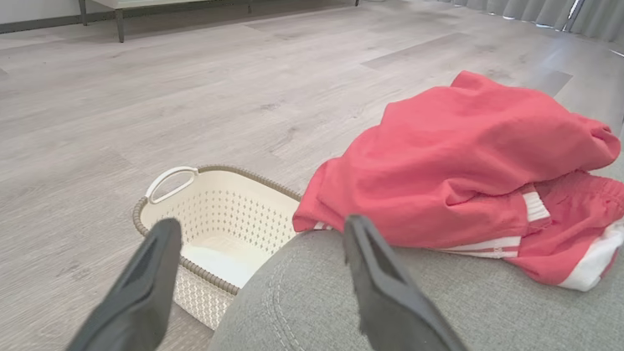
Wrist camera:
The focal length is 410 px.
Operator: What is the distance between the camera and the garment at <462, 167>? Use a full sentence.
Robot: The z-distance from the camera to the garment at <462, 167> is 0.9 feet.
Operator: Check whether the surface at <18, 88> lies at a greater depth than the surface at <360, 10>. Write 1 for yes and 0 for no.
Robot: 0
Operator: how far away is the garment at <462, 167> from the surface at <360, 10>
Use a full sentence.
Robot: The straight-line distance between the surface at <360, 10> and the garment at <462, 167> is 9.5 feet.
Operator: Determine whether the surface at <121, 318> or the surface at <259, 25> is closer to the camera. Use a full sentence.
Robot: The surface at <121, 318> and the surface at <259, 25> differ in depth, and the closer of them is the surface at <121, 318>.
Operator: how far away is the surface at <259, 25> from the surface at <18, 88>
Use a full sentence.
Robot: The direct distance between the surface at <18, 88> and the surface at <259, 25> works out to 4.3 feet.
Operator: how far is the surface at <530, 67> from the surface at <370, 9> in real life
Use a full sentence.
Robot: The direct distance between the surface at <370, 9> and the surface at <530, 67> works out to 4.0 feet.
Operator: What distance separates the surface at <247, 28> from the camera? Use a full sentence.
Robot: The surface at <247, 28> lies at roughly 7.0 feet from the camera.
